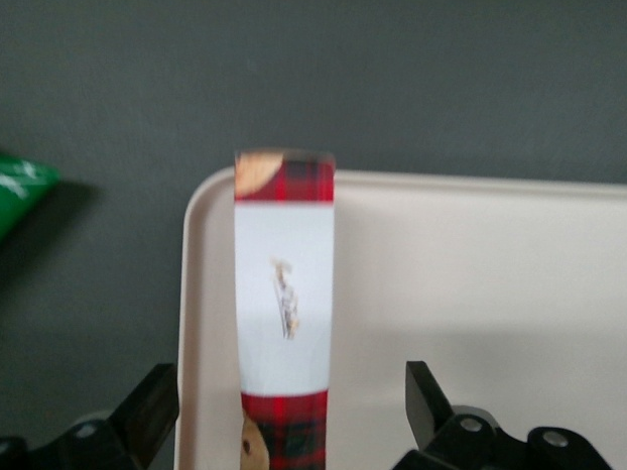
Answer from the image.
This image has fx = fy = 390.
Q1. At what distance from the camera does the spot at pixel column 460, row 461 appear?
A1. Approximately 8.6 cm.

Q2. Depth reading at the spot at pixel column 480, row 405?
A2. Approximately 22.4 cm.

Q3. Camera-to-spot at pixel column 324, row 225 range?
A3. Approximately 14.5 cm.

